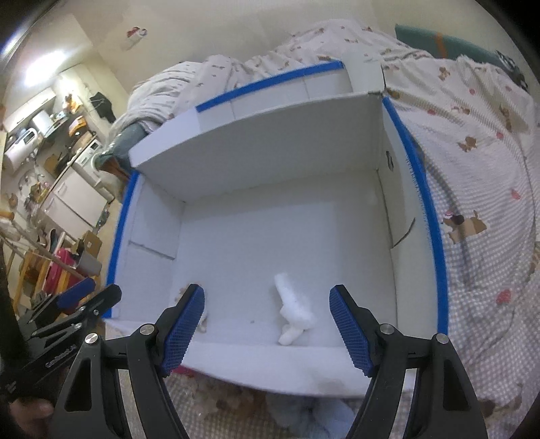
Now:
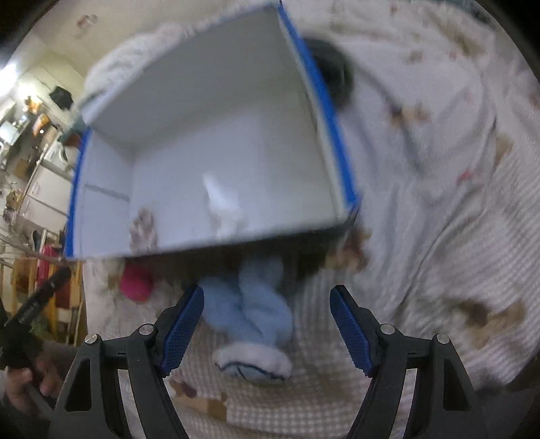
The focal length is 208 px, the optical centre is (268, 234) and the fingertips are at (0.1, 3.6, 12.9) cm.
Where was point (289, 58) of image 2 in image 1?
[379, 152]
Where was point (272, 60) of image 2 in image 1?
[358, 150]
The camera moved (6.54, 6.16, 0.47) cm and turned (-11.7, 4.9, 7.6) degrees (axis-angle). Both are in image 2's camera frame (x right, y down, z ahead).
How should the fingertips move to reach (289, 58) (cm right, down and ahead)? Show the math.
Match in image 1: (379, 152)
Lens distortion: too large to triangulate
Estimated depth ~ 18.6 cm
Right of the camera ~ 2.5 cm
Down from the camera ~ -21.5 cm
From the fingertips = (right, down, depth) - fingertips = (2.5, -21.5, 18.6) - (0.1, 3.6, 12.9) = (2.4, -25.1, 5.7) cm
Between the fingers? no
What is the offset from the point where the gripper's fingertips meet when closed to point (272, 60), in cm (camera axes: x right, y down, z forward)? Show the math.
Match in image 1: (358, 150)
Lens distortion: too large to triangulate
Estimated depth ~ 18.9 cm
Right of the camera ~ 0.5 cm
Down from the camera ~ -21.3 cm
From the fingertips = (right, down, depth) - fingertips = (0.5, -21.3, 18.9) - (0.1, 3.6, 12.9) = (0.4, -24.9, 6.0) cm
Between the fingers? no
